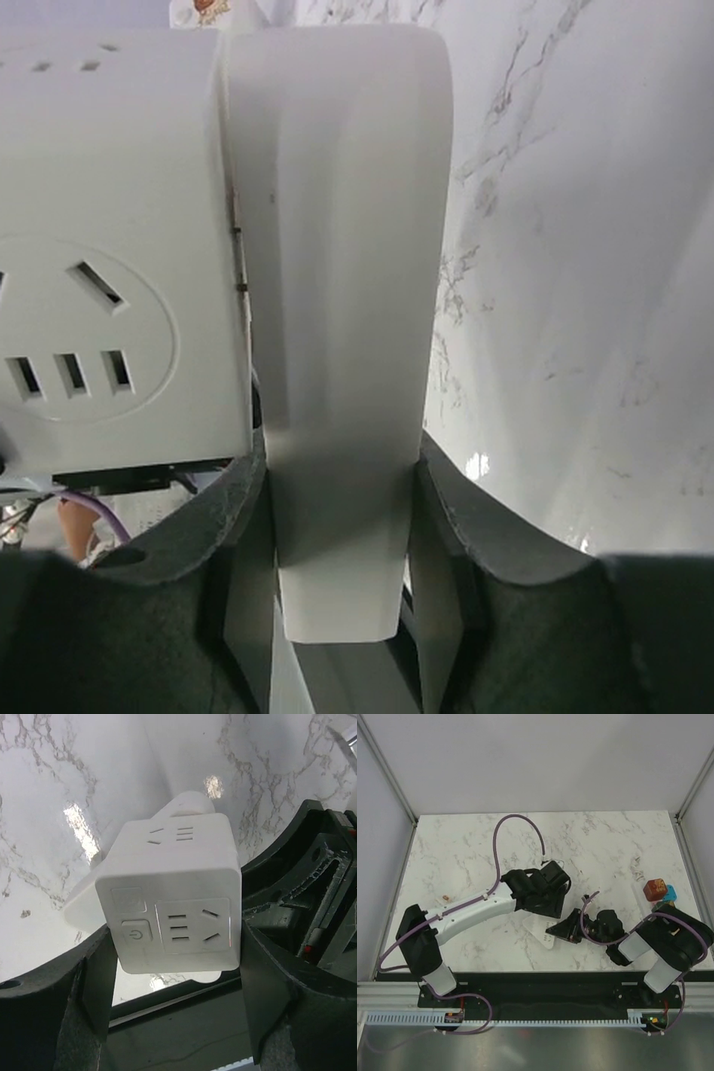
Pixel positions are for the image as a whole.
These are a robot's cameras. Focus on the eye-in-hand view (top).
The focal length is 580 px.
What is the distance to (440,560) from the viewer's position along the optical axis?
3.47 inches

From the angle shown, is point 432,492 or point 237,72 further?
point 432,492

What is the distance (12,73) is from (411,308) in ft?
0.206

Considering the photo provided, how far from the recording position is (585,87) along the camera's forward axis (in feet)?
0.519

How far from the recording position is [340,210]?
8.2cm

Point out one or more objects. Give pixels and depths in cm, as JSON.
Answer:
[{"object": "white flat plug", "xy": [336, 297], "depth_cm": 9.1}, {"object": "socket", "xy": [62, 253], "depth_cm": 7.1}]

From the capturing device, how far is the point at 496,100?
7.64 inches

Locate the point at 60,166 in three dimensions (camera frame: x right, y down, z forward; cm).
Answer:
(-3.4, -2.2, 6.6)

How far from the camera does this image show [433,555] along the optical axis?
0.315ft

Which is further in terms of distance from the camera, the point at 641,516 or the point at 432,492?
the point at 641,516

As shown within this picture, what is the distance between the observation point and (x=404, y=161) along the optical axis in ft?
0.261

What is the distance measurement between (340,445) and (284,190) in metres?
0.050

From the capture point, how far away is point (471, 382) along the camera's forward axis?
0.210 metres

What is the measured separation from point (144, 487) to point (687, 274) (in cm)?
40.0

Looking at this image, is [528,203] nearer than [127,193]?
No

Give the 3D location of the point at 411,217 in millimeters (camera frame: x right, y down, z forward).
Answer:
(8, -20, 84)

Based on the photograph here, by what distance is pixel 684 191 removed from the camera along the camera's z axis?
132 millimetres

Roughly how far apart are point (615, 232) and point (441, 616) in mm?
108
